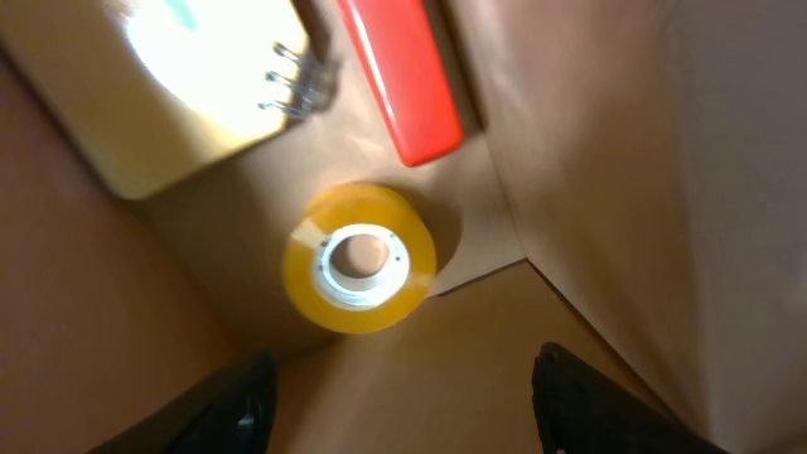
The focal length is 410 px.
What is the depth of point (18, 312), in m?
0.094
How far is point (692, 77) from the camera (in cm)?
5.8
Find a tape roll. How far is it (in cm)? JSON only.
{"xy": [351, 304], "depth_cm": 15.8}
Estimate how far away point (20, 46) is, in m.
0.118
